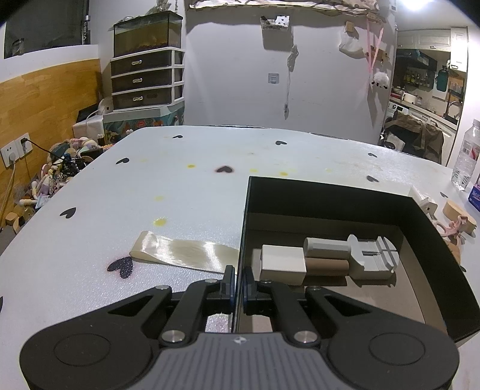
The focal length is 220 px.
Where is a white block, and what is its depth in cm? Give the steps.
Pixel: (282, 264)
Opposite edges: (260, 263), (305, 267)
Size in the image = sqrt((305 - 260)^2 + (267 - 263)^2) = 45 px
Actual size: about 4.0 cm
Distance = focal length * actual size / size in the image = 220 * 4.0 / 45 = 19.6 cm
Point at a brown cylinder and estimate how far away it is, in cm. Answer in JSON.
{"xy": [317, 267], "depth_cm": 19.3}
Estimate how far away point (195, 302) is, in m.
0.08
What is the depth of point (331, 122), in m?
1.07
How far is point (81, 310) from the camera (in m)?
0.15
